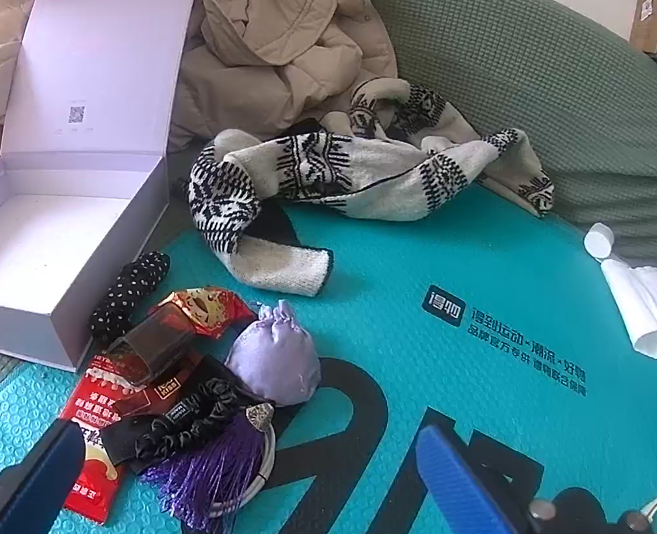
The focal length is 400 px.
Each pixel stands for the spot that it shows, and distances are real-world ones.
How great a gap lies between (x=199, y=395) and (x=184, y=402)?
0.036ft

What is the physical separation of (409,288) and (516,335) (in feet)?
0.38

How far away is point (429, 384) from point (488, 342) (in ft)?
0.27

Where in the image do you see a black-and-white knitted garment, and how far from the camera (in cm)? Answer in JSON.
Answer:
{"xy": [351, 174], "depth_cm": 42.3}

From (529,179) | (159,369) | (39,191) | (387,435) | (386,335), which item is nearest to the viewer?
(159,369)

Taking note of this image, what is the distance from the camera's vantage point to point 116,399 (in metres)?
0.22

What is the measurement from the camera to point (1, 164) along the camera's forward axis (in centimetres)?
35.2

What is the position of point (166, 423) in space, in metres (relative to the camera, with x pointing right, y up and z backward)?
(-0.092, -0.090, -0.204)

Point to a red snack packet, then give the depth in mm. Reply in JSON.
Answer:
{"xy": [91, 428], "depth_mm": 200}

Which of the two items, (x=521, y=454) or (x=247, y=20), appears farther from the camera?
(x=247, y=20)

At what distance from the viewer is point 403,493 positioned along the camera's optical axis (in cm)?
22.5

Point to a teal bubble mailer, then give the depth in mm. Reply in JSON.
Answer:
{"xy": [448, 376], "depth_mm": 302}

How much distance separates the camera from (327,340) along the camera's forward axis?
30.6 centimetres

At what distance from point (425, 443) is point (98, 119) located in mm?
427

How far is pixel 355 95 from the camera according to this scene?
21.23 inches

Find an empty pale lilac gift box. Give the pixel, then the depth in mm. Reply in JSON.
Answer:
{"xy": [19, 252], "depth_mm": 310}

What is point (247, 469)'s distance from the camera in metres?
0.20

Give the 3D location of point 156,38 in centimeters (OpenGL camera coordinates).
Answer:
(-17.0, 25.5, -35.4)

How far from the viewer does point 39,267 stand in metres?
0.30

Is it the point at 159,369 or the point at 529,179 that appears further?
the point at 529,179

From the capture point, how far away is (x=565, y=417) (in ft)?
0.95

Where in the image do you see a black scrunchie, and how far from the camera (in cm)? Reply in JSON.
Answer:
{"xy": [188, 421], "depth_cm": 21.3}

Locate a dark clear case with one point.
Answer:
(149,350)
